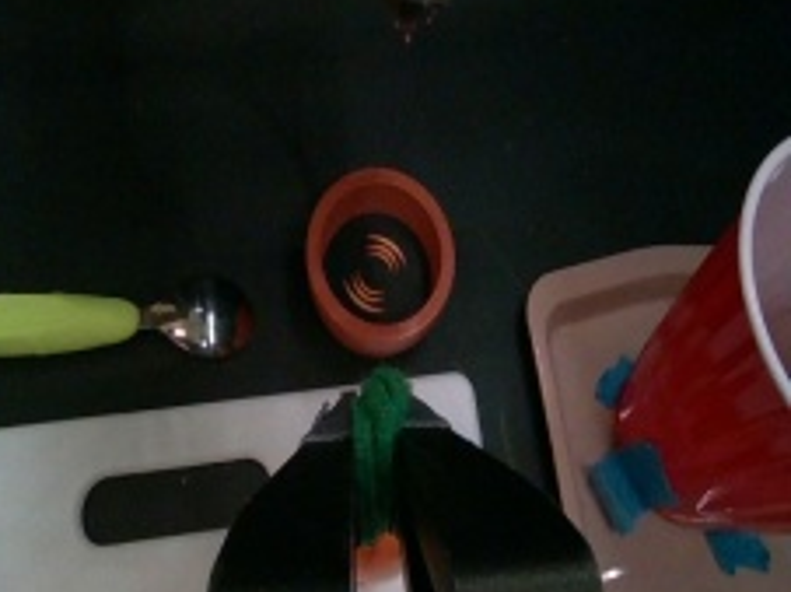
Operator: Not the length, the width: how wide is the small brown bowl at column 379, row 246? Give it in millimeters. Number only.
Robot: 64
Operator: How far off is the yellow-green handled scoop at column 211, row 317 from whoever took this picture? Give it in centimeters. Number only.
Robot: 26.0
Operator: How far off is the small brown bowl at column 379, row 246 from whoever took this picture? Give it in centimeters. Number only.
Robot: 26.9
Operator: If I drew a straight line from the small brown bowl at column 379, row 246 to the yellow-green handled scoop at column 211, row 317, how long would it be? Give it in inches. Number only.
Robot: 3.3
